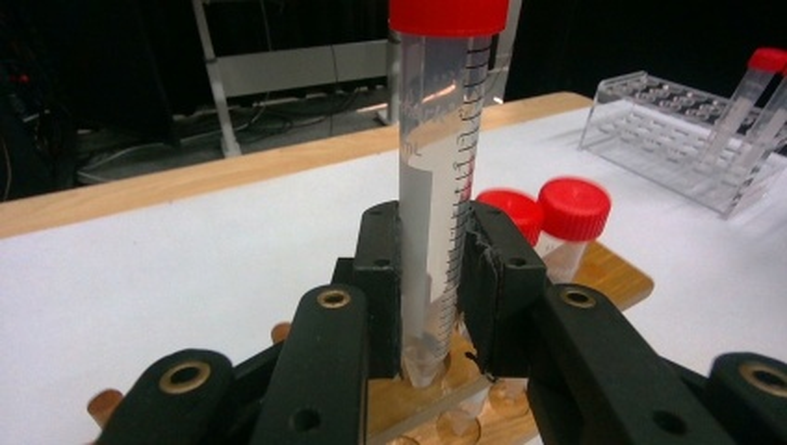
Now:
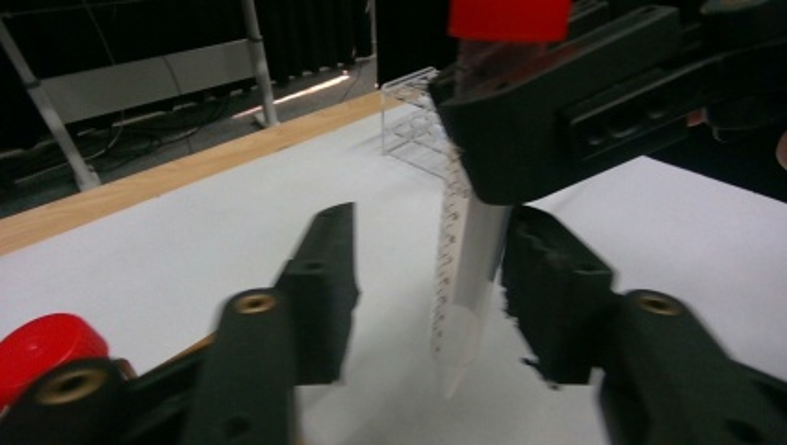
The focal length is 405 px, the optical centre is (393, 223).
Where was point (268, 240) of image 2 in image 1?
hidden
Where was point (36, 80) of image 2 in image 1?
[214, 57]
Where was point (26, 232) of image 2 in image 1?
[267, 168]
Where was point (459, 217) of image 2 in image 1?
moved
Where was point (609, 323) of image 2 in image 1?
on the gripper
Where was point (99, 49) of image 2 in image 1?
[260, 36]
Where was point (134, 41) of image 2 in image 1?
[289, 33]
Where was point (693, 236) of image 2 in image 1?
out of view
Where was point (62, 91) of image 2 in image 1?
[229, 69]
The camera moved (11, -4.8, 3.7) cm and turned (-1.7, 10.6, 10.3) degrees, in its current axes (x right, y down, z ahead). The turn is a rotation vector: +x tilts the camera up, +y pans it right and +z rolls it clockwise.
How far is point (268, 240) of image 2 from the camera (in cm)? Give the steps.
In image 1: hidden, so can't triangulate
Depth by eye ≈ 32.4 cm
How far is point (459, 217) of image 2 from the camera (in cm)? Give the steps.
In image 1: it moved, so can't triangulate
Depth by eye ≈ 9.9 cm
